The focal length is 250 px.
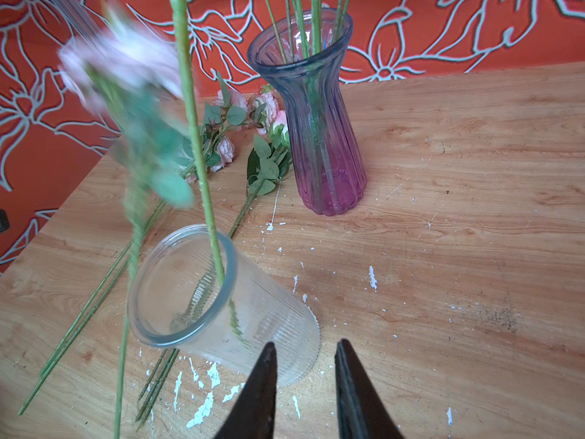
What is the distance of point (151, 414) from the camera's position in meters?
0.31

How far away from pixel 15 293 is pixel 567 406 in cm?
81.7

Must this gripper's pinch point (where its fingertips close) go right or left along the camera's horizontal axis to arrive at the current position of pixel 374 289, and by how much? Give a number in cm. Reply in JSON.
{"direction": "right", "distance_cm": 9.7}

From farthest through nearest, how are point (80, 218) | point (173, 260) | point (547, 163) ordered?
1. point (80, 218)
2. point (547, 163)
3. point (173, 260)

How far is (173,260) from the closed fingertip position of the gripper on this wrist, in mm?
111

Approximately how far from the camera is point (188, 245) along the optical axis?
0.547ft

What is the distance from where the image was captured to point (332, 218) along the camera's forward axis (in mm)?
374

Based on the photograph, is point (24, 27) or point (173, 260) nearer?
point (173, 260)

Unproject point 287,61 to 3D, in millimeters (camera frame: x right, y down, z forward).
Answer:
(-5, -153, 250)

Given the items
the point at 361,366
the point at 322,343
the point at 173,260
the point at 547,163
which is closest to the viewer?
the point at 361,366

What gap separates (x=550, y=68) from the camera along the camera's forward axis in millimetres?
393

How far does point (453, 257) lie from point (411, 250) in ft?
0.16

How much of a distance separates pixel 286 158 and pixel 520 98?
404 millimetres

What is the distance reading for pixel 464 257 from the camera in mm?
288

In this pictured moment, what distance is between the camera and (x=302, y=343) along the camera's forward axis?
0.805ft

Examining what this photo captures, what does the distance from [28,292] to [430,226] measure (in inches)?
27.81

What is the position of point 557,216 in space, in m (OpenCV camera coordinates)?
(0.321, -0.003, 0.278)

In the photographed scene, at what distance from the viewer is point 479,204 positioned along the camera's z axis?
31.4cm

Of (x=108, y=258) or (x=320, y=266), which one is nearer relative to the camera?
(x=320, y=266)

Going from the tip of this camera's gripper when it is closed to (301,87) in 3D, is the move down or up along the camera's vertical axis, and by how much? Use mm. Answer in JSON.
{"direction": "up", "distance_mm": 161}

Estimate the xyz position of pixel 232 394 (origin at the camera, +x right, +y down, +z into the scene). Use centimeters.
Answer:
(-6.8, 18.8, 29.4)

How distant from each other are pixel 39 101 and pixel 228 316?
2.612 feet

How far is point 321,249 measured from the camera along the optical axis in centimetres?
35.2

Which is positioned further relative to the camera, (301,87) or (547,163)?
(547,163)

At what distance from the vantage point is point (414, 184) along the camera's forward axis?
1.180 ft

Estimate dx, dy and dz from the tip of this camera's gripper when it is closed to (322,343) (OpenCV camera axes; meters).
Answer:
(0.031, 0.088, 0.195)

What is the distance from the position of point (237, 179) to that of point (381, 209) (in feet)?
0.92
